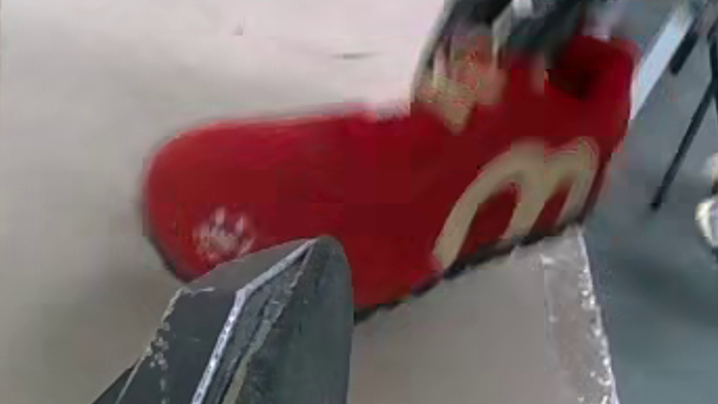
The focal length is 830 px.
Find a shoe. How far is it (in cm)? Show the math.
Location: (428, 191)
Opposite edges: (159, 252), (625, 132)
Apparent span = sqrt((625 - 159)**2 + (252 - 132)**2) = 481 px
Real span ~ 14.1 cm
Distance = focal length * real span / apparent span = 830 * 14.1 / 481 = 24.3 cm
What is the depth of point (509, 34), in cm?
22.7
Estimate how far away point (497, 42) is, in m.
0.229
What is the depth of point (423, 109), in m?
0.231
